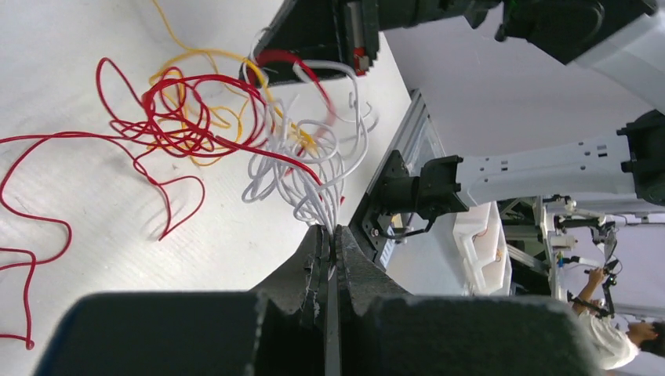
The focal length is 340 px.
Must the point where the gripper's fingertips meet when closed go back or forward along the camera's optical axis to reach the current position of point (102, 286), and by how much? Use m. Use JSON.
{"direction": "forward", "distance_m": 0.098}

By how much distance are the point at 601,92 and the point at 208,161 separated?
706 millimetres

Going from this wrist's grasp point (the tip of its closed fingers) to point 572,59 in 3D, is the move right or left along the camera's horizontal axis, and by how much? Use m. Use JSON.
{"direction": "right", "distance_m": 0.175}

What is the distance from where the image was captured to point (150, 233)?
279mm

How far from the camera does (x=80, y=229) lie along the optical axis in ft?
0.79

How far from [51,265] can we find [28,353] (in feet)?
0.18

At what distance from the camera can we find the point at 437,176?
1.725ft

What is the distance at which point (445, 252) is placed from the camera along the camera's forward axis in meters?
0.82

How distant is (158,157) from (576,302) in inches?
131.17

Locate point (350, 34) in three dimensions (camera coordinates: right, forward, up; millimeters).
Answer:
(9, 230, 107)

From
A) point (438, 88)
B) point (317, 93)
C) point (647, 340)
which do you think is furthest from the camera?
point (647, 340)

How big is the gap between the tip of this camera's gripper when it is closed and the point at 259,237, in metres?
0.24

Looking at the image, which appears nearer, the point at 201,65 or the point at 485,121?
the point at 201,65

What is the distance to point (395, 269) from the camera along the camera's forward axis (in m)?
0.61

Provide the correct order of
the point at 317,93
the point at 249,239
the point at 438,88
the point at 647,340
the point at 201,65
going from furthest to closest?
1. the point at 647,340
2. the point at 438,88
3. the point at 317,93
4. the point at 249,239
5. the point at 201,65

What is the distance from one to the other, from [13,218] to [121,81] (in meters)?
0.12

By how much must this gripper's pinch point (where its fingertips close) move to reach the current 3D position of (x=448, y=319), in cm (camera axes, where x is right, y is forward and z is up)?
(1.2, -11.7, 0.6)

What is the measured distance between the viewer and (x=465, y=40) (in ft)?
2.13

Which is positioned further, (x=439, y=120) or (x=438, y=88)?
(x=439, y=120)

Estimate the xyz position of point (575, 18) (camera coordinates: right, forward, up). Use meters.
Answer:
(0.161, 0.227, 0.117)

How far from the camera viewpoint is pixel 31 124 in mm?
223

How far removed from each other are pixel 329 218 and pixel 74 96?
227mm

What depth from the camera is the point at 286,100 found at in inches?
16.53

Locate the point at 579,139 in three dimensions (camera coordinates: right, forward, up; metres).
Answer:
(0.511, 0.712, 0.108)

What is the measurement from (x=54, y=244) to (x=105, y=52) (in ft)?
0.49

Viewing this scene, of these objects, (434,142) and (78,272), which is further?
(434,142)

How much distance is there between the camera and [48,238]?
22.5 cm
